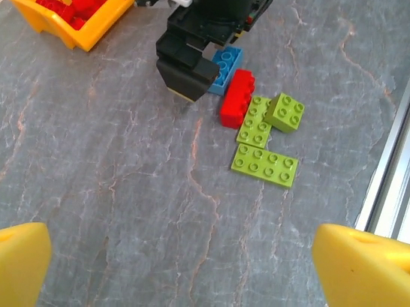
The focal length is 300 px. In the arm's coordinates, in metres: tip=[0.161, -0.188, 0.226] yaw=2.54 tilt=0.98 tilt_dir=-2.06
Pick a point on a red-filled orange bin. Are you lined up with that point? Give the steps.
Red-filled orange bin: at (101, 22)
Spot straight below the gripper: (223, 276)
Error right in the picture ≈ -0.151 m
Error up in the picture ≈ 0.339 m
Picture right, in the arm's axes = (cos(yaw), sin(yaw)) = (cos(2.54), sin(2.54)) = (-0.824, 0.566)
Picture up, in the arm's axes = (-sin(yaw), cos(yaw)) = (-0.566, -0.824)
Move = error right * picture right + error up * picture up = -0.151 * (-0.824, 0.566) + 0.339 * (-0.566, -0.824) = (-0.067, -0.365) m
Target = tip + move = (0.161, -0.188) + (-0.067, -0.365) = (0.094, -0.553) m
Distance to move = sqrt((-0.067)^2 + (-0.365)^2) = 0.371 m
Lined up (within 0.02 m)? 0.371 >= 0.02, so no
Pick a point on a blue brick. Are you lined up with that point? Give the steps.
Blue brick: at (228, 68)
Spot straight below the gripper: (223, 276)
Error right in the picture ≈ 0.027 m
Error up in the picture ≈ 0.238 m
Picture right, in the arm's axes = (cos(yaw), sin(yaw)) = (cos(2.54), sin(2.54)) = (-0.824, 0.566)
Picture up, in the arm's axes = (-sin(yaw), cos(yaw)) = (-0.566, -0.824)
Move = error right * picture right + error up * picture up = 0.027 * (-0.824, 0.566) + 0.238 * (-0.566, -0.824) = (-0.157, -0.181) m
Target = tip + move = (0.161, -0.188) + (-0.157, -0.181) = (0.004, -0.369) m
Distance to move = sqrt((-0.157)^2 + (-0.181)^2) = 0.240 m
Lined up (within 0.02 m)? 0.240 >= 0.02, so no
